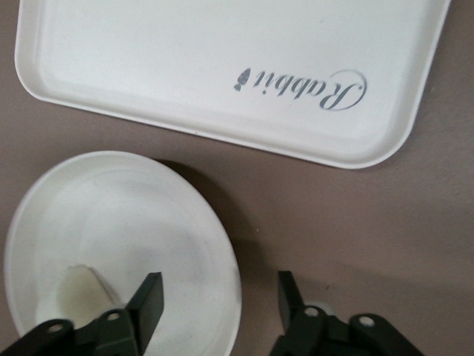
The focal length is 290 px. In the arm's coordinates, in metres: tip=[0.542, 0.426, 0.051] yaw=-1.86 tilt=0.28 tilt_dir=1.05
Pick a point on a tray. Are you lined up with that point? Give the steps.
Tray: pixel (312, 81)
Where the gripper would land: (235, 264)
Error right in the image ≈ 0.051 m
Error up in the image ≈ 0.123 m
Image right, in the arm's axes = (cos(yaw), sin(yaw)) = (cos(-1.86), sin(-1.86)) = (-0.285, -0.958)
Image up, in the arm's axes = (-sin(yaw), cos(yaw)) = (0.958, -0.285)
Move = error right · image right + error up · image up = 0.051 · (-0.285, -0.958) + 0.123 · (0.958, -0.285) = (0.103, -0.084) m
Goal = tip + move = (0.542, 0.426) + (0.103, -0.084) = (0.645, 0.342) m
Distance to move = √(0.103² + (-0.084)²) = 0.133 m
Lined up (within 0.02 m)? 0.133 ≥ 0.02, so no
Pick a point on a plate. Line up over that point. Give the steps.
Plate: pixel (111, 211)
Where the gripper would land: (235, 264)
Error right in the image ≈ -0.106 m
Error up in the image ≈ 0.031 m
Image right, in the arm's axes = (cos(yaw), sin(yaw)) = (cos(-1.86), sin(-1.86)) = (-0.285, -0.958)
Image up, in the arm's axes = (-sin(yaw), cos(yaw)) = (0.958, -0.285)
Move = error right · image right + error up · image up = -0.106 · (-0.285, -0.958) + 0.031 · (0.958, -0.285) = (0.060, 0.093) m
Goal = tip + move = (0.542, 0.426) + (0.060, 0.093) = (0.602, 0.519) m
Distance to move = √(0.060² + 0.093²) = 0.111 m
Lined up before the move (within 0.02 m)? 0.111 ≥ 0.02, so no
